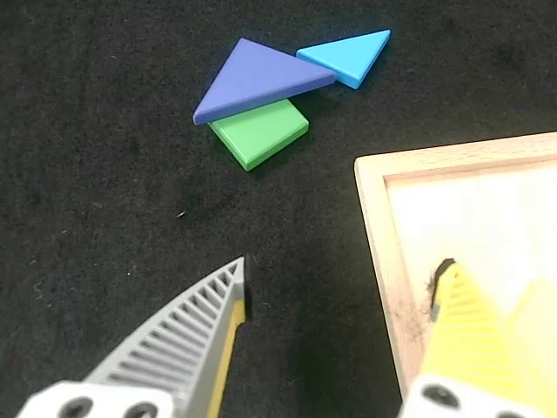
Depth estimate for the purple triangle at (257, 77), please. Answer in meters.
=> 0.17 m
Range to the blue triangle at (348, 54), in meters?
=> 0.19 m
Please tell me the depth of the surface at (373, 333) as seen from the camera. Answer in meters.
=> 0.15 m
Can you estimate how far the purple triangle at (257, 77) is from the tray wall at (383, 245), in meters?
=> 0.09 m
